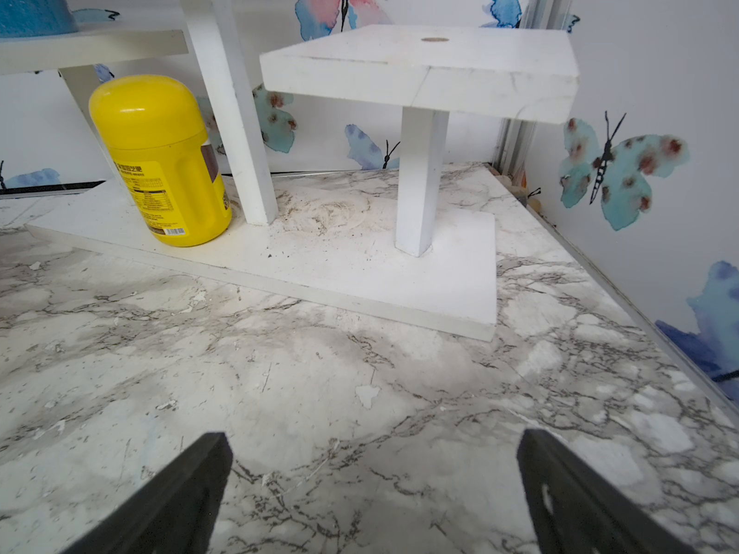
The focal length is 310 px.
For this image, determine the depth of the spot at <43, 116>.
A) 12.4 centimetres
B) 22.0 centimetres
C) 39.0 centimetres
C) 39.0 centimetres
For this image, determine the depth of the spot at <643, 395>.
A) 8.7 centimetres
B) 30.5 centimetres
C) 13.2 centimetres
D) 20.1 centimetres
D) 20.1 centimetres
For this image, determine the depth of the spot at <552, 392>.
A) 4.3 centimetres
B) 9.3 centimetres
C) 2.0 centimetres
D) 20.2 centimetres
D) 20.2 centimetres
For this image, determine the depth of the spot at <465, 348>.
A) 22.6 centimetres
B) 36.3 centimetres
A) 22.6 centimetres
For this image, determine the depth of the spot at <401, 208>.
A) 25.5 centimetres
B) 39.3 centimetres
A) 25.5 centimetres
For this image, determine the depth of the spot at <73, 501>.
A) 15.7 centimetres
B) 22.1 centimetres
A) 15.7 centimetres
